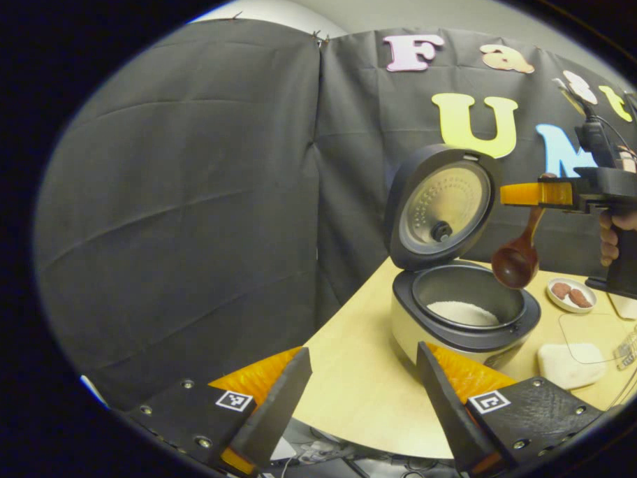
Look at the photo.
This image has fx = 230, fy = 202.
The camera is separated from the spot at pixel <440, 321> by 25.2 centimeters.
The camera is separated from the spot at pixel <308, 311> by 103.0 centimeters.
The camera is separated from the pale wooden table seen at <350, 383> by 35.3 centimeters.
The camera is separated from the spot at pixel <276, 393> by 8.1 centimeters.
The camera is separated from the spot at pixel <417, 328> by 27.2 centimeters.
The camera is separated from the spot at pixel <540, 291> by 45.0 centimeters.
